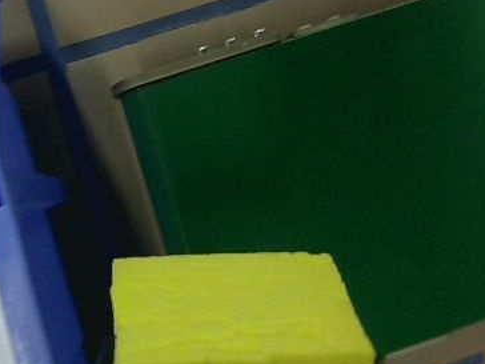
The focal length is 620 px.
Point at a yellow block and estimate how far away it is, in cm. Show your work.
Position in the image: (243, 350)
Endpoints: (115, 360), (372, 360)
Size in the image = 372 − 115 = 257 px
Real size ≈ 5.2 cm
Distance from the camera = focal length × real size / size in the image = 620 × 5.2 / 257 = 12.5 cm
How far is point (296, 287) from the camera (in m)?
0.145
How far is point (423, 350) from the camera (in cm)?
34.4
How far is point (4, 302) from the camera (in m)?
0.206
